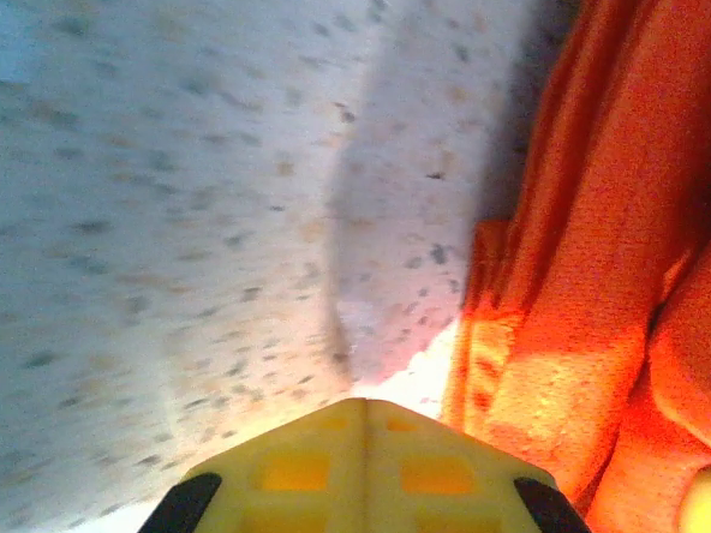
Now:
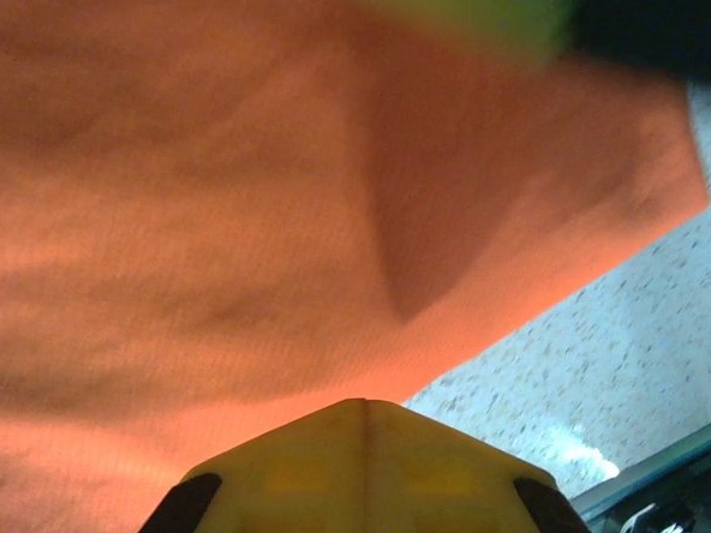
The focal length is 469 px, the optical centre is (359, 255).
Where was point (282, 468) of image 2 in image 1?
on the gripper
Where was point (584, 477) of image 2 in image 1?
out of view
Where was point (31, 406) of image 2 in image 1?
out of view
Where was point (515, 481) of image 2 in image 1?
on the gripper
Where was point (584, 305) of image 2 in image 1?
hidden
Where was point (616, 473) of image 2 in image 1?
out of view
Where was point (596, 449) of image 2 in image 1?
out of view
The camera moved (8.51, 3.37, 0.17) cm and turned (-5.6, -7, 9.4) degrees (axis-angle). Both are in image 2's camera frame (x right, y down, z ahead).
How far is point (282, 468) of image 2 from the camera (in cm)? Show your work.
In image 1: it moves with the camera, so can't triangulate
Depth ≈ 7.0 cm
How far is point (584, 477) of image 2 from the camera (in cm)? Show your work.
In image 1: out of view, so can't triangulate
Depth ≈ 26.4 cm
